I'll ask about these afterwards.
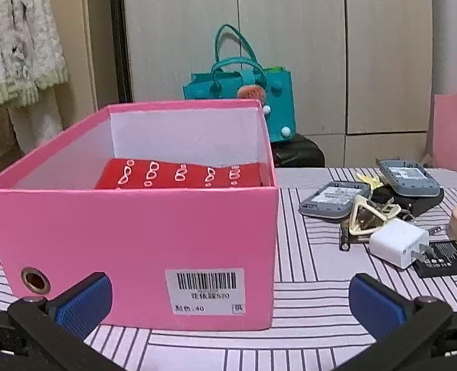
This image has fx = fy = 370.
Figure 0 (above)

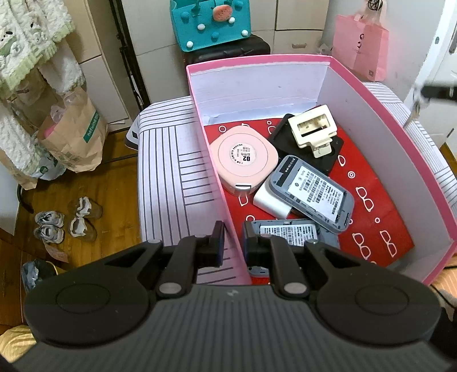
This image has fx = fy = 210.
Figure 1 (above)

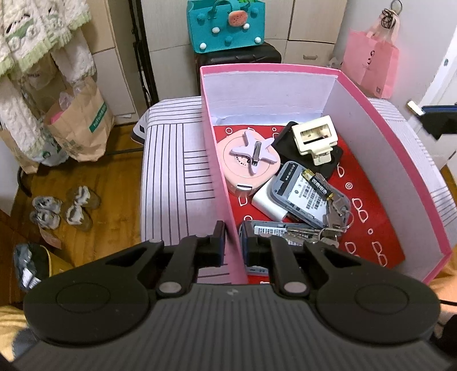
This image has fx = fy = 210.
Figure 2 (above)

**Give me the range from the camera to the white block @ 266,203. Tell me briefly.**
Around 229 mm.

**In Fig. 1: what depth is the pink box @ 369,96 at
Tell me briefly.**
Maybe 209 mm.

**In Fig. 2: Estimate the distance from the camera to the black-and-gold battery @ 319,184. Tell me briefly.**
Around 226 mm.

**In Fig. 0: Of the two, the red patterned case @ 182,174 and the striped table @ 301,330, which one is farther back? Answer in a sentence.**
The red patterned case is further away.

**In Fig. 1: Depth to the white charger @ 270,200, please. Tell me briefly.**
220 mm, roughly.

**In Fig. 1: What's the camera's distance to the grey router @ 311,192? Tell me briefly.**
217 mm.

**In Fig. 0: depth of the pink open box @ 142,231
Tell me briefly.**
Roughly 220 mm.

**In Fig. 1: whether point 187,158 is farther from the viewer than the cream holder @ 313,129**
Yes.

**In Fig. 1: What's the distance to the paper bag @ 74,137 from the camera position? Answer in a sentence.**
The depth is 739 mm.

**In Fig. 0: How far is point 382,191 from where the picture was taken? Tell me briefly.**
420 mm or so.

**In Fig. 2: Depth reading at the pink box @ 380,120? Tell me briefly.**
Roughly 210 mm.

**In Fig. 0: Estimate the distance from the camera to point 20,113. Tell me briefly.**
About 1140 mm.

